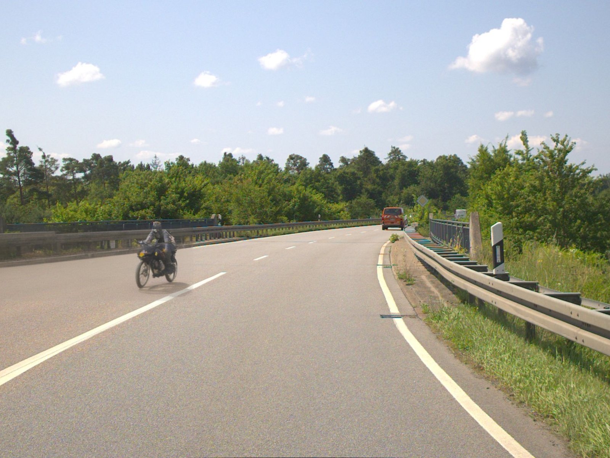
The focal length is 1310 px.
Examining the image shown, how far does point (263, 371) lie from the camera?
12284 millimetres

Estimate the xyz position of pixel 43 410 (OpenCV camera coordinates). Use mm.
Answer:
(-1982, 1361, 9887)

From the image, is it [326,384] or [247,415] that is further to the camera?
[326,384]

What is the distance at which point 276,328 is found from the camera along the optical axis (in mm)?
16699

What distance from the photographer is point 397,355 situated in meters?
13.8

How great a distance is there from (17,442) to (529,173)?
70.3m

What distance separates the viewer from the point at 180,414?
9690 millimetres

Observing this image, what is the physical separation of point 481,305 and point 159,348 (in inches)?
205

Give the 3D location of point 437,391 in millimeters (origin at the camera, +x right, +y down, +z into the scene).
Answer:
(1115, 1359, 11057)

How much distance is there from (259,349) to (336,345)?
956mm

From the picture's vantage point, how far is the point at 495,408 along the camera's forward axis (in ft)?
33.6

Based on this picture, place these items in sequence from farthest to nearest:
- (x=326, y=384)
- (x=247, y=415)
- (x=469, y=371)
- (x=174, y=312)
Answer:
1. (x=174, y=312)
2. (x=469, y=371)
3. (x=326, y=384)
4. (x=247, y=415)

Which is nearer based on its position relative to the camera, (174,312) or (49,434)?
(49,434)

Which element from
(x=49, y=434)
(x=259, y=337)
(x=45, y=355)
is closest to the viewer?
(x=49, y=434)

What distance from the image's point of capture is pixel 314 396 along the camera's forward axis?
1066 cm

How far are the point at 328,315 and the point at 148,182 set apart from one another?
59407 mm

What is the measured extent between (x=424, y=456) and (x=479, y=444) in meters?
0.57

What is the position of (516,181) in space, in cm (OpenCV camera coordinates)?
(1251, -278, 7752)

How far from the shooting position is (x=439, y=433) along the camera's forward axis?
9.00m

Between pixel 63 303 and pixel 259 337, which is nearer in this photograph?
pixel 259 337

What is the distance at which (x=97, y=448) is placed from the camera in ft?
27.3

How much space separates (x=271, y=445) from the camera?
8462 millimetres

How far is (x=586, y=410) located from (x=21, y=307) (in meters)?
12.2
